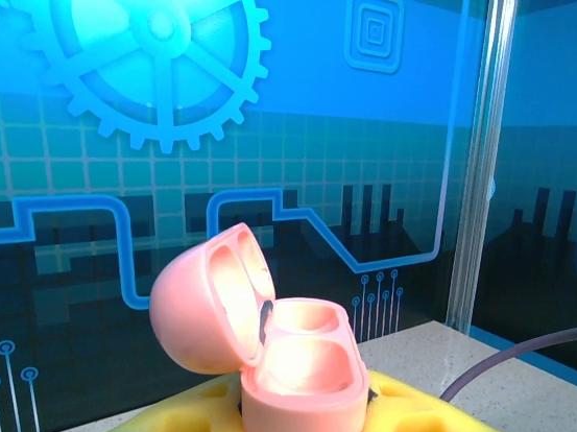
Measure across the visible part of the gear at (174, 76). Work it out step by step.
Actual size ≈ 26.3 cm
Opposite edges: (45, 76), (265, 76)
Size in the image = 265 - 45 = 220 px
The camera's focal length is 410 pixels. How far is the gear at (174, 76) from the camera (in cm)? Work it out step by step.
Distance from the camera = focal length * actual size / size in the image = 410 * 26.3 / 220 = 49.0 cm
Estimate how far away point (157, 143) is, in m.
0.50
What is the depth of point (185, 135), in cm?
51.8
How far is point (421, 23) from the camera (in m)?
0.68
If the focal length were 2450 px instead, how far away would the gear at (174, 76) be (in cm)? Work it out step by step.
Distance from the camera = focal length * actual size / size in the image = 2450 * 26.3 / 220 = 292.9 cm
